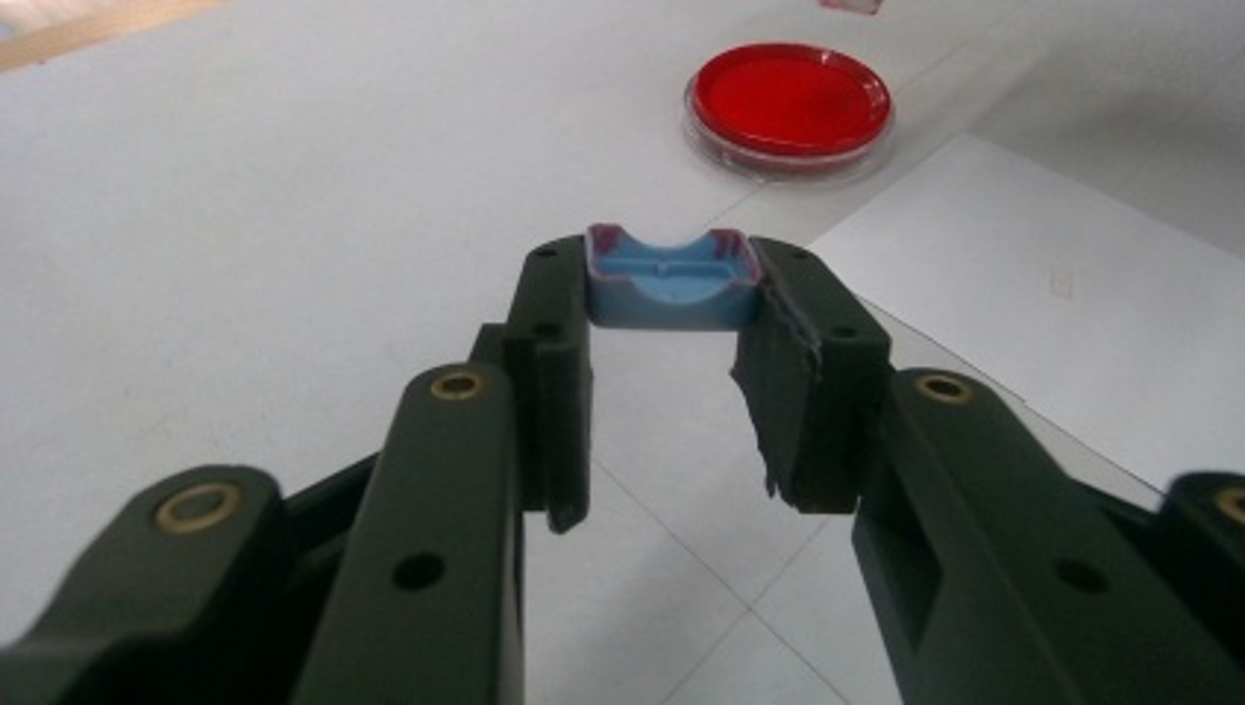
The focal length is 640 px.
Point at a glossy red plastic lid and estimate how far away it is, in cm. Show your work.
Pixel: (788, 98)
Edge pixels: (688, 101), (891, 101)
Apparent span = 891 - 688 = 203 px
Real span ≈ 7.7 cm
Depth = focal length × real span / apparent span = 640 × 7.7 / 203 = 24.3 cm
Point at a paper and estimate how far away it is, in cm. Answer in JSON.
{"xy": [1087, 301], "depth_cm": 19.7}
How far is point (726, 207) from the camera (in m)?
0.227
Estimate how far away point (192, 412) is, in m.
0.175
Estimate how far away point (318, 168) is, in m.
0.243
